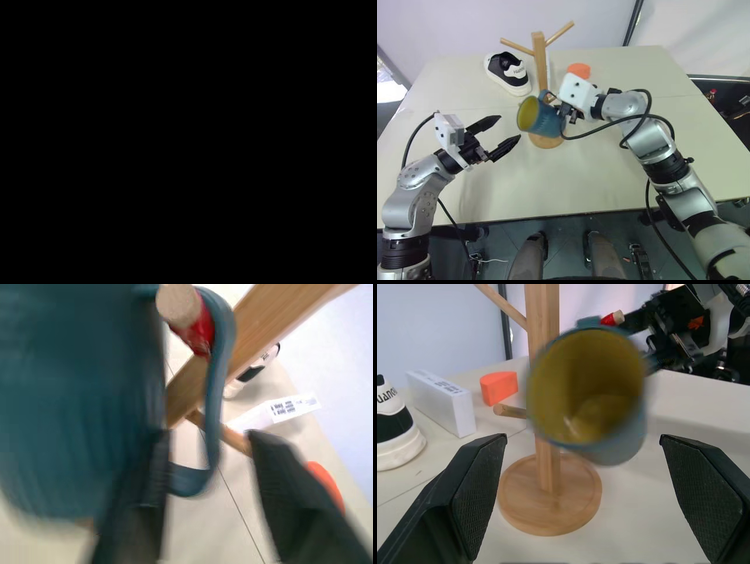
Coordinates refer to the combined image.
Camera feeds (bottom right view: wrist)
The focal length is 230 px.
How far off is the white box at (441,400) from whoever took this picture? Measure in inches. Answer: 14.5 inches.
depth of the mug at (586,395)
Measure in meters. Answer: 0.178 meters.
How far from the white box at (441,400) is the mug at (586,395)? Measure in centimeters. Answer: 28.8 centimeters.
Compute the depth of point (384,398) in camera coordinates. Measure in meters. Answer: 0.288 meters.
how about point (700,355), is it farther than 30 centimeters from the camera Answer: No.
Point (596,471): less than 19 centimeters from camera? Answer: No.
